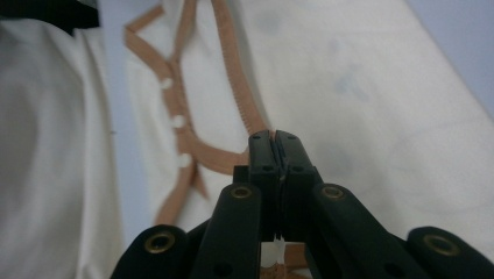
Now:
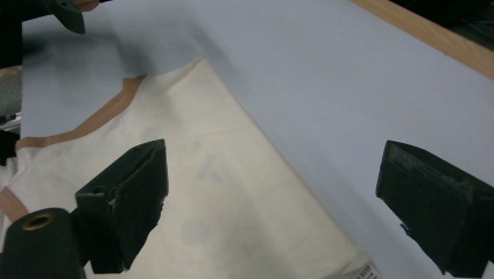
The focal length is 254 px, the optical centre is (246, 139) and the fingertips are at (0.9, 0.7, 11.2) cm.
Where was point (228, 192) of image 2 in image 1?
[378, 117]
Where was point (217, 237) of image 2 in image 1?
[362, 173]
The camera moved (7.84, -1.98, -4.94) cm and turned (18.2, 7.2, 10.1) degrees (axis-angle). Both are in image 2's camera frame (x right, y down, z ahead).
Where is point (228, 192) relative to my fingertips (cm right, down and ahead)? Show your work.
Match in image 1: (378, 117)
Lens distortion: small
Corrected for the turn = (378, 117) rotated by (-18.2, -7.2, -10.1) degrees = (342, 178)
Shift in x = 342 - 228 = 114 px
Pixels from centre = 342 - 246 = 96 px
Depth = (focal length × move right - pixels from centre × move ahead) / shift = (254 × 7.84 - 96 × (-4.94)) / 114 = (1991.36 - (-474.24)) / 114 = 2465.6 / 114 = 21.6 cm
Right of the camera = (x - centre x) × depth / focal length = (228 - 246) × 21.6 / 254 = -1.5 cm
Down from the camera = (y - centre y) × depth / focal length = (192 - 139) × 21.6 / 254 = 4.5 cm
Offset = (right, down, depth) - fingertips = (-1.5, 4.5, 21.6) - (0.9, 0.7, 11.2) = (-2.4, 3.8, 10.4) cm
Between the fingers? no
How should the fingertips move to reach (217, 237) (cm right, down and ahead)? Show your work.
Match in image 1: (362, 173)
Lens distortion: small
Corrected for the turn = (362, 173) rotated by (-18.2, -7.2, -10.1) degrees = (345, 237)
Shift in x = 345 - 217 = 128 px
Pixels from centre = 345 - 246 = 99 px
Depth = (focal length × move right - pixels from centre × move ahead) / shift = (254 × 7.84 - 99 × (-4.94)) / 128 = (1991.36 - (-489.06)) / 128 = 2480.42 / 128 = 19.4 cm
Right of the camera = (x - centre x) × depth / focal length = (217 - 246) × 19.4 / 254 = -2.2 cm
Down from the camera = (y - centre y) × depth / focal length = (237 - 139) × 19.4 / 254 = 7.5 cm
Offset = (right, down, depth) - fingertips = (-2.2, 7.5, 19.4) - (0.9, 0.7, 11.2) = (-3.1, 6.8, 8.2) cm
Between the fingers? no
